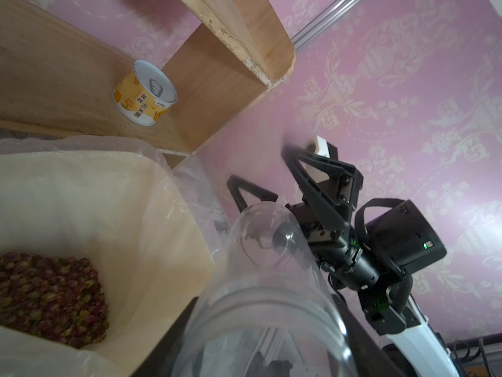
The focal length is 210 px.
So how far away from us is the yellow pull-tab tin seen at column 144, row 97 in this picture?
12.8in

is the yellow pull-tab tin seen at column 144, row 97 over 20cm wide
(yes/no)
No

